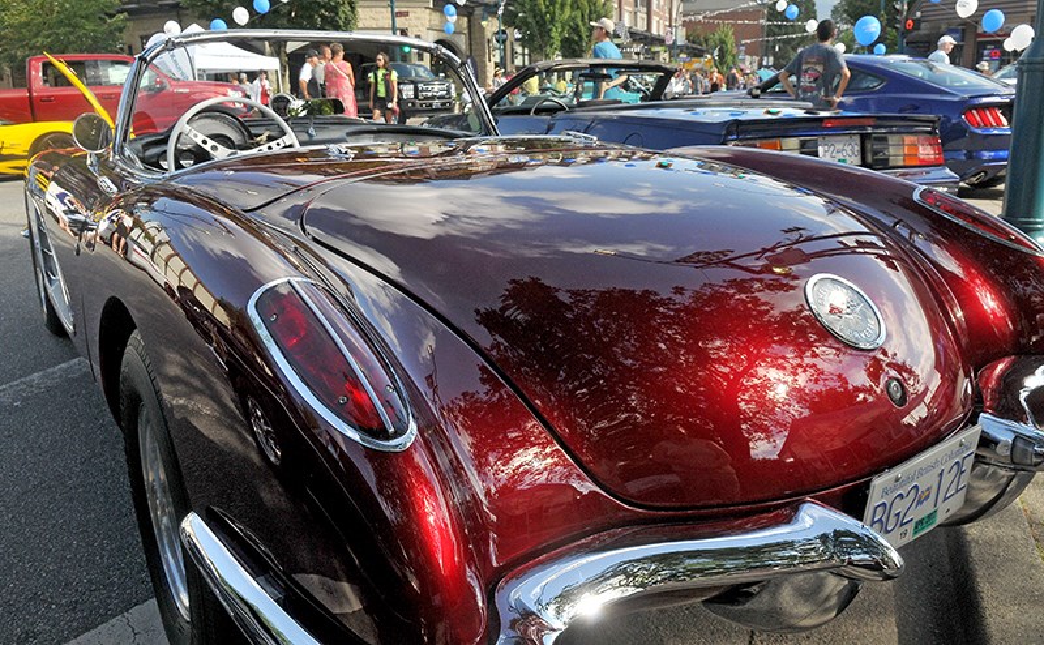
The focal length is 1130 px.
[request] How long would a straight line from the windshield @ (x=282, y=97) to the license plate @ (x=921, y=490) be?
[reply] 2.78 meters
[request] How long would a straight line from the surface at (x=518, y=371) to the surface at (x=320, y=453) be?
[reply] 0.37 meters
[request] How long would a straight line from the surface at (x=1034, y=105) to the surface at (x=636, y=317) be?
[reply] 3.42 meters
[request] Am I right that the license plate @ (x=921, y=490) is closer to the camera than the windshield @ (x=282, y=97), or not?
[reply] Yes
[request] Say the depth of the surface at (x=636, y=317).
[reply] 2.02 meters
[request] Distance from camera to the surface at (x=1034, y=105) minus distance to the surface at (x=320, y=453): what is it?
[reply] 2.93 meters
[request] Looking at this photo, what's the depth of the surface at (x=518, y=371)?
[reply] 1.92 meters
